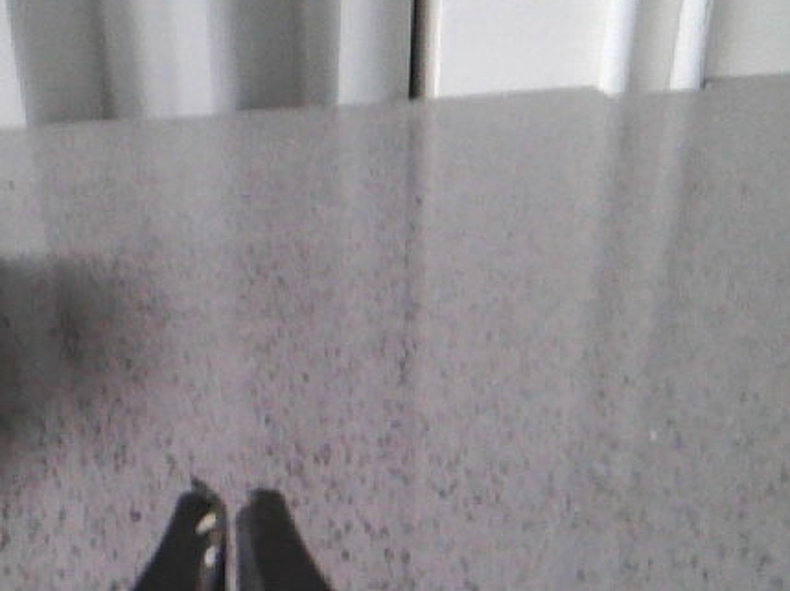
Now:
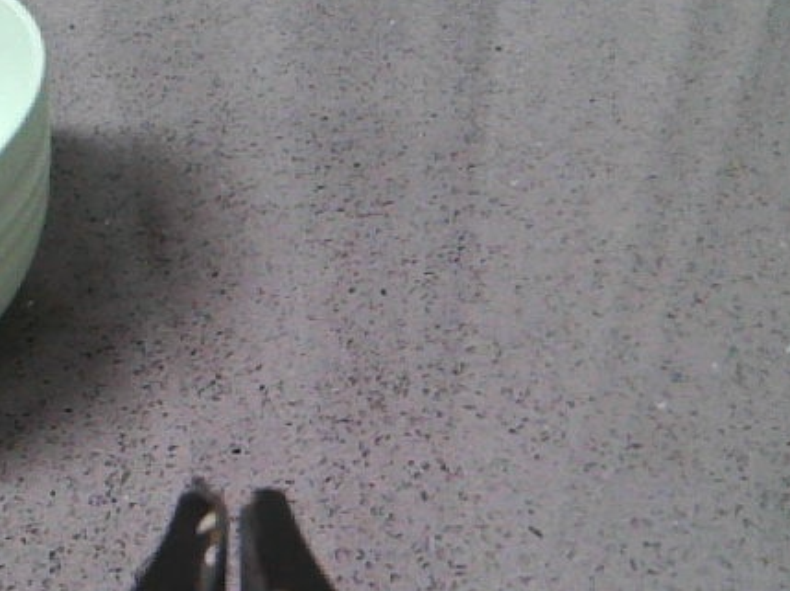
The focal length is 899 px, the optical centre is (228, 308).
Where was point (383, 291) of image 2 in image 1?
[305, 377]
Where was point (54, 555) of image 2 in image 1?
out of view
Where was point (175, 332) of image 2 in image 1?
[81, 413]
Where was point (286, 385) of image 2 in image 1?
[197, 457]
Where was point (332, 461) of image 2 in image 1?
hidden
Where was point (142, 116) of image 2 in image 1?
[70, 246]
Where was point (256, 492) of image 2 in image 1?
on the gripper
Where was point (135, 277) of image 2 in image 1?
[43, 368]
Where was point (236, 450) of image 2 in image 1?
[136, 515]
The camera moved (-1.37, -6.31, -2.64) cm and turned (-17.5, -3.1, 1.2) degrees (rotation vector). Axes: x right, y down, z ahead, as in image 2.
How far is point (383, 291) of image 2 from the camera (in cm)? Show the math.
Same point in image 1: (305, 377)
Lens distortion: small
With the camera's turn undone = (305, 377) rotated by (17.5, 3.1, -1.2) degrees = (356, 96)
Parallax in y = 96 − 291 = -195 px
Pixels from centre = 96 − 308 = -212 px
Depth = (focal length × move down − pixels from centre × move ahead) / parallax = (899 × (-6.31) − (-212) × (-2.64)) / (-195) = (-5672.69 − 559.68) / (-195) = -6232.37 / (-195) = 32.0 cm
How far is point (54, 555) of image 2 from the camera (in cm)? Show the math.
Same point in image 1: out of view, so can't triangulate
Estimated depth ≈ 25.7 cm
